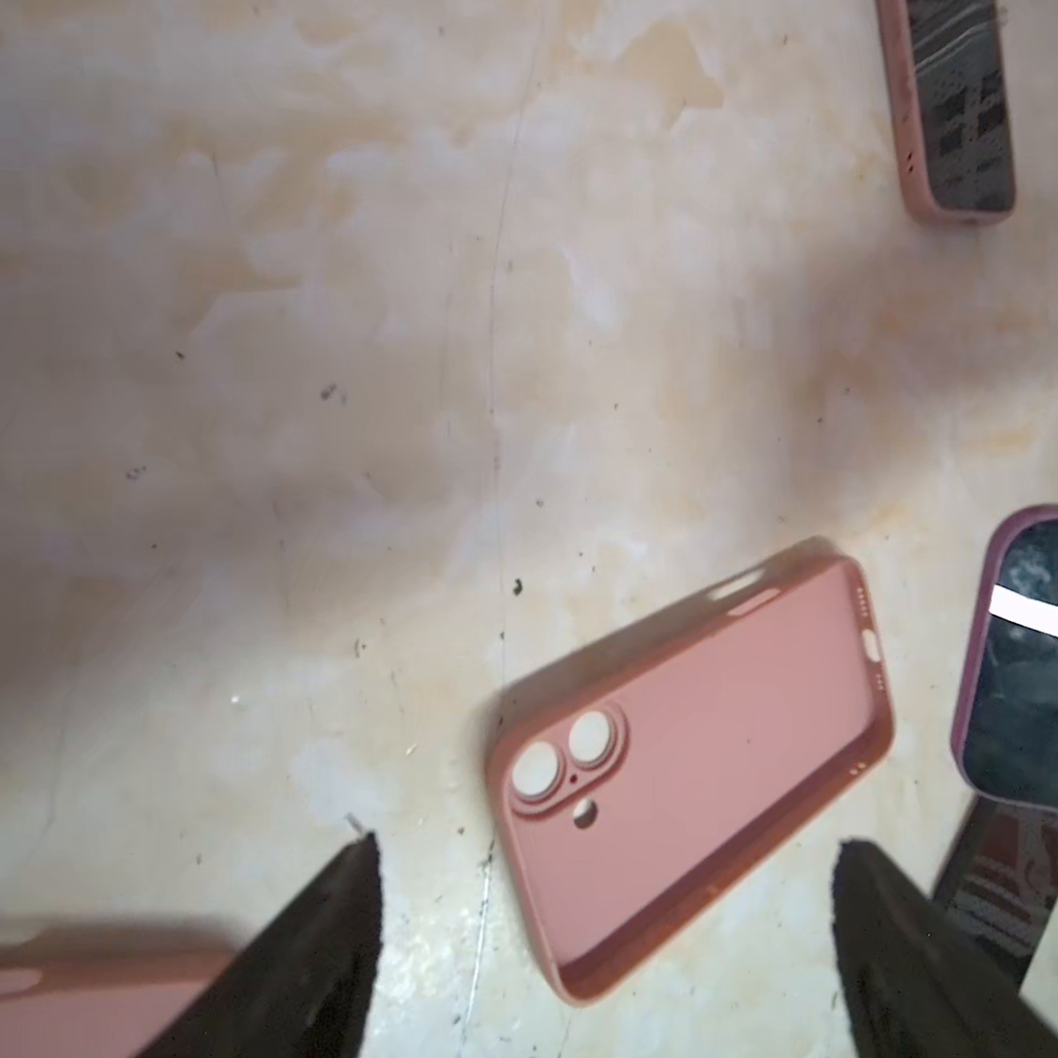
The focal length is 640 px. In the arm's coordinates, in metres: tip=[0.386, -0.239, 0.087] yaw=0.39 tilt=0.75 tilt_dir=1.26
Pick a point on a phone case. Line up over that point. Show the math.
Phone case: at (743, 702)
Spot straight below the gripper: (442, 758)
Gap right in the picture ~ 0.101 m
Gap up in the picture ~ 0.003 m
Picture right, in the arm's axes = (cos(yaw), sin(yaw)) = (cos(0.39), sin(0.39)) = (0.925, 0.380)
Picture up, in the arm's axes = (-sin(yaw), cos(yaw)) = (-0.380, 0.925)
Move = gap right * picture right + gap up * picture up = 0.101 * (0.925, 0.380) + 0.003 * (-0.380, 0.925) = (0.092, 0.041) m
Goal = tip + move = (0.386, -0.239) + (0.092, 0.041) = (0.478, -0.198) m
Length of the move = sqrt(0.092**2 + 0.041**2) = 0.101 m
Already lined up (within 0.02 m)? 0.101 >= 0.02, so no
